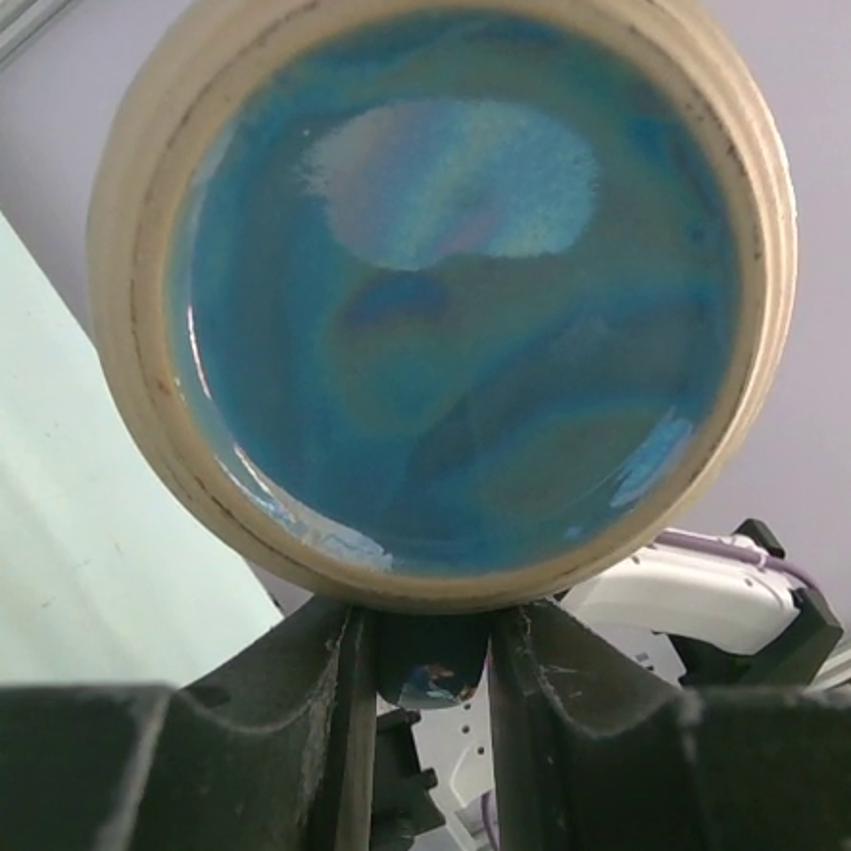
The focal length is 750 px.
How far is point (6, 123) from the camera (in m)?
0.791
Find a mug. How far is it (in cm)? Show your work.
Location: (458, 283)
Opposite edges: (91, 303), (790, 303)
Apparent size = 790 - 91 = 699 px
Actual size ~ 8.3 cm
Depth = focal length * actual size / apparent size = 750 * 8.3 / 699 = 8.9 cm
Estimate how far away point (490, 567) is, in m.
0.099
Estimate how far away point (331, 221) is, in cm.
8.9
